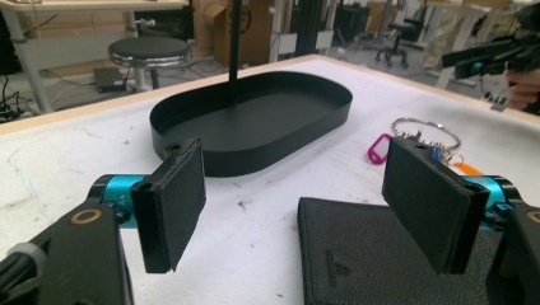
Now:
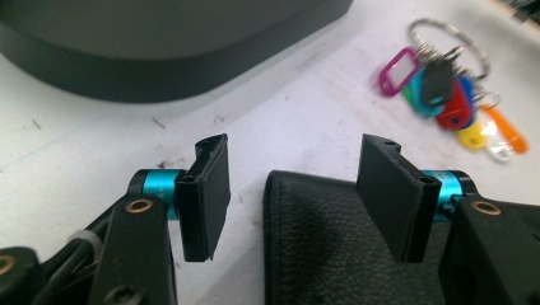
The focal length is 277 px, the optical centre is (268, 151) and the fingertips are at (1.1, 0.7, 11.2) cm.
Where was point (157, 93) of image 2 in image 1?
[233, 169]
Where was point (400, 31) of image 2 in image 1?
[385, 127]
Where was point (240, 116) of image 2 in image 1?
[280, 179]
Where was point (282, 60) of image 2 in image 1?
[303, 151]
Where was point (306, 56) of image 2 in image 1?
[319, 148]
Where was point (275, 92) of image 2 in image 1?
[301, 167]
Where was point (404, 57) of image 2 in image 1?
[383, 139]
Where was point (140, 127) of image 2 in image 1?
[227, 187]
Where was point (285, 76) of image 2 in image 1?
[306, 159]
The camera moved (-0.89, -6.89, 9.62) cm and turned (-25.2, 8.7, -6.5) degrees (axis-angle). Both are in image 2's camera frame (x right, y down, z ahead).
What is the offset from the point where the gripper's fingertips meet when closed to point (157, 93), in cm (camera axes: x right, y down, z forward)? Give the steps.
Match in image 1: (233, 169)
Lens distortion: small
With the camera's turn undone = (233, 169) rotated by (25.2, -8.7, 6.5) degrees = (189, 33)
Disparity in y = 33 - 93 = -60 px
Pixels from centre = 33 - 151 = -118 px
Depth = (focal length · move down - pixels from centre · move ahead) / disparity = (277 · (-6.89) - (-118) · 9.62) / (-60) = (-1908.53 - (-1135.16)) / (-60) = -773.37 / (-60) = 12.9 cm
Right of the camera = (x - centre x) · depth / focal length = (157 - 268) · 12.9 / 277 = -5.2 cm
Down from the camera = (y - centre y) · depth / focal length = (93 - 151) · 12.9 / 277 = -2.7 cm
From the fingertips = (right, down, depth) - fingertips = (-5.2, -2.7, 12.9) - (1.1, 0.7, 11.2) = (-6.3, -3.4, 1.7) cm
Between the fingers? no
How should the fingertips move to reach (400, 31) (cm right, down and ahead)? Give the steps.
Match in image 1: (385, 127)
Lens distortion: small
With the camera's turn undone = (385, 127) rotated by (25.2, -8.7, 6.5) degrees = (359, 9)
Disparity in x = 359 - 400 = -41 px
Pixels from centre = 359 - 268 = 91 px
Depth = (focal length · move right - pixels from centre · move ahead) / disparity = (277 · (-0.89) - 91 · 9.62) / (-41) = (-246.53 - 875.42) / (-41) = -1121.95 / (-41) = 27.4 cm
Right of the camera ≈ 13.1 cm
Down from the camera ≈ -12.0 cm
From the fingertips = (right, down, depth) - fingertips = (13.1, -12.0, 27.4) - (1.1, 0.7, 11.2) = (12.0, -12.7, 16.2) cm
Between the fingers? no
